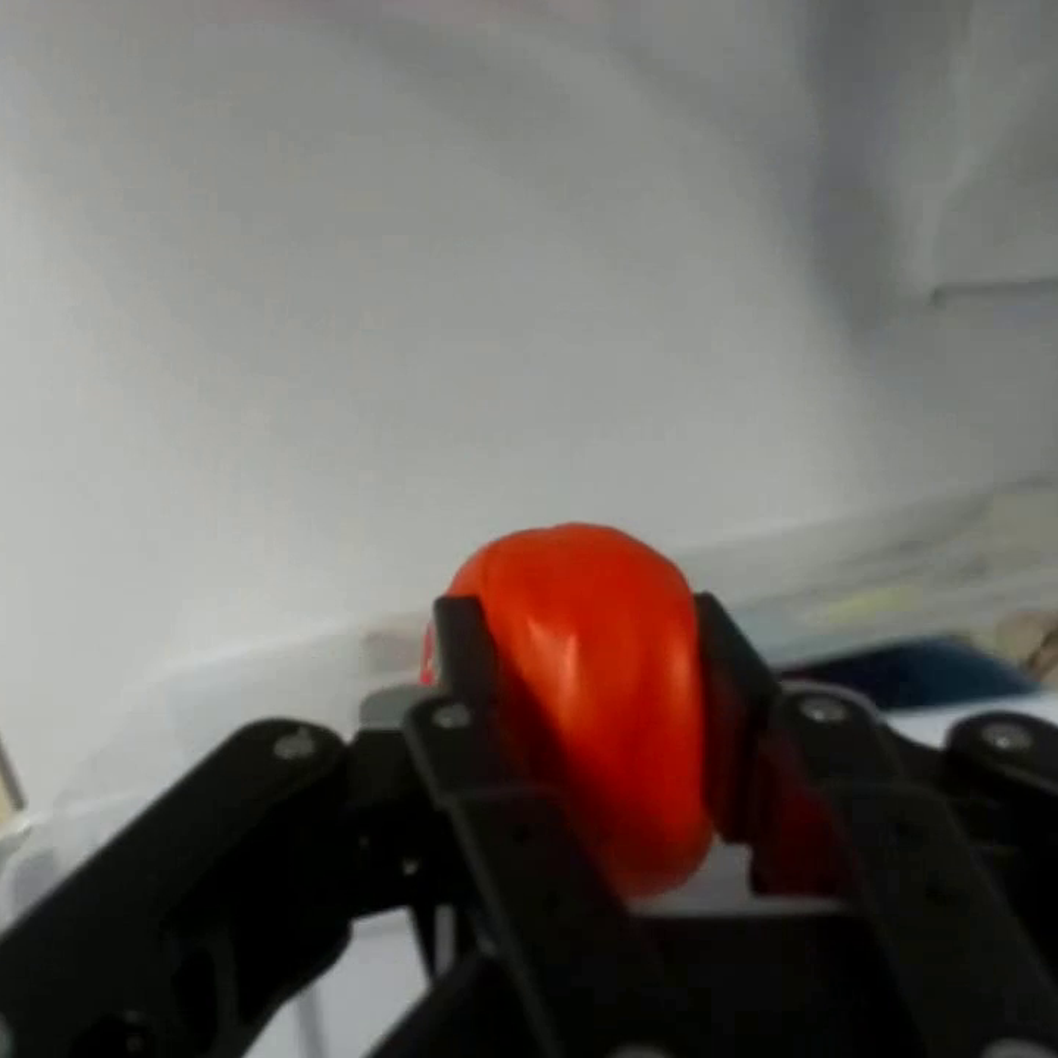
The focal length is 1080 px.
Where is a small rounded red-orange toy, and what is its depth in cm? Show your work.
Location: (603, 691)
Opposite edges: (542, 529), (691, 873)
Size in pixels = √((691 − 542)² + (873 − 529)²) = 375 px
True size ≈ 5.3 cm
Depth = focal length × true size / size in pixels = 1080 × 5.3 / 375 = 15.3 cm
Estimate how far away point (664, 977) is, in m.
0.08
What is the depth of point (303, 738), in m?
0.12
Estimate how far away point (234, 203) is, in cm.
27.7
